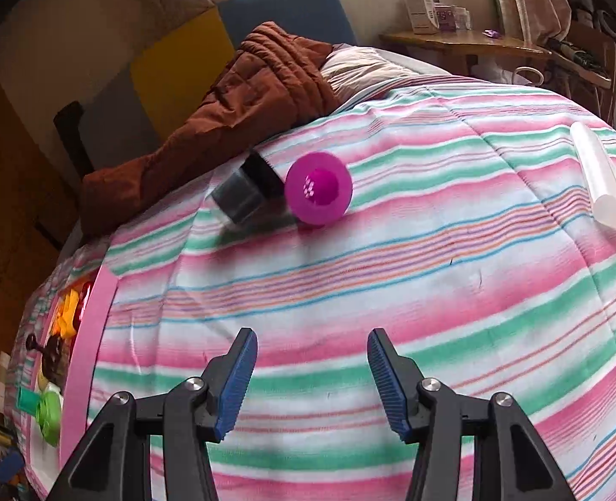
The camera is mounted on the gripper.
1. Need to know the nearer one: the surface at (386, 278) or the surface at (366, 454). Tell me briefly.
The surface at (366, 454), I think.
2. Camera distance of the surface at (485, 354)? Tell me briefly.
I'd estimate 10.7 cm.
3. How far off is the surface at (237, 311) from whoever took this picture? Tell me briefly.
Looks like 18.2 cm.
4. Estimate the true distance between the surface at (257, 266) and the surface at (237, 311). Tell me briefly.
Roughly 4.0 cm in a straight line.
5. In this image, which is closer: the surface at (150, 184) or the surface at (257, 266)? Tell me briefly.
The surface at (257, 266), by the look of it.
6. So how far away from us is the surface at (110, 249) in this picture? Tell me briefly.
Looks like 32.1 cm.
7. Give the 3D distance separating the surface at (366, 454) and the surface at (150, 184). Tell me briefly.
It's about 41.2 cm.
